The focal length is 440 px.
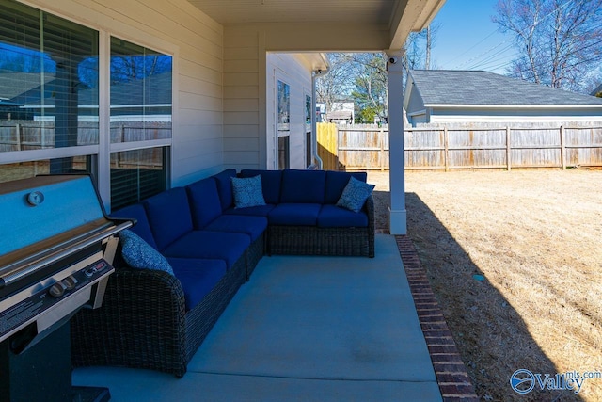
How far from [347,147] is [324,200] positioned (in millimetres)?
8831

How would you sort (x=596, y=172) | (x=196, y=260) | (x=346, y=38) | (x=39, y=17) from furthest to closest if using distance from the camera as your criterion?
(x=596, y=172) → (x=346, y=38) → (x=196, y=260) → (x=39, y=17)

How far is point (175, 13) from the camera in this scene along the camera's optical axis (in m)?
4.60

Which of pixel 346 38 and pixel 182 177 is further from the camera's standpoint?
pixel 346 38

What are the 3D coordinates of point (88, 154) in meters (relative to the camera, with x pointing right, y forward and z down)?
(-1.56, 3.26, -0.34)

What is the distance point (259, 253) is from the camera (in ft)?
15.8

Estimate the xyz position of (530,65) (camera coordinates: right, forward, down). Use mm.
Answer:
(11983, 23156, -7058)

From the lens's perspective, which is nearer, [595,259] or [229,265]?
[229,265]

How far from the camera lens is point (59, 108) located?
2910 mm

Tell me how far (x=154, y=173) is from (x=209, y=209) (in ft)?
2.14

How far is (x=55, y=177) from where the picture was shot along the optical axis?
2039 mm

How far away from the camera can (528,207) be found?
805 cm

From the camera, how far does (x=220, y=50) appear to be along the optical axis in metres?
5.95

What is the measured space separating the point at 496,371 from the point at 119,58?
140 inches

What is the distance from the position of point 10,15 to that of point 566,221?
7.39 m

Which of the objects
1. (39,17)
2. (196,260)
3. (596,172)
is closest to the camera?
(39,17)

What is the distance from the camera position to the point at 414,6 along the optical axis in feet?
12.7

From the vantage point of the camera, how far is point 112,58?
3494 mm

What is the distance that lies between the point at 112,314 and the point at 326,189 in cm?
350

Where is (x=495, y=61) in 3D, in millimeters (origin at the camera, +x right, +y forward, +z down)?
(11439, 26172, -8198)

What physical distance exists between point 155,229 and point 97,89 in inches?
44.6

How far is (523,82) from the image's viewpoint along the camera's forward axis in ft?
56.1

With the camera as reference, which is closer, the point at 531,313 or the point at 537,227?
the point at 531,313
